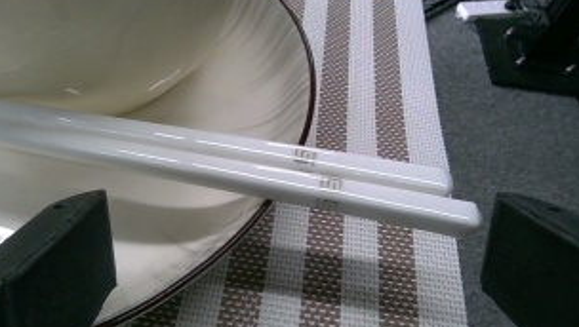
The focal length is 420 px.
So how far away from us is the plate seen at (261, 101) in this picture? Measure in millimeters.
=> roughly 145mm
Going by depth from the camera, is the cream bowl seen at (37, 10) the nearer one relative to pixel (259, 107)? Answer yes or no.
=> yes
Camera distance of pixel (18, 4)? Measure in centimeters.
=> roughly 7.8cm
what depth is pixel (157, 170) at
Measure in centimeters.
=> roughly 8.8cm
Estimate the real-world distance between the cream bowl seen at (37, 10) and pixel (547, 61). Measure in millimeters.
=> roughly 1525mm
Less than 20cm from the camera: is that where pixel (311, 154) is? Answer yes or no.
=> yes
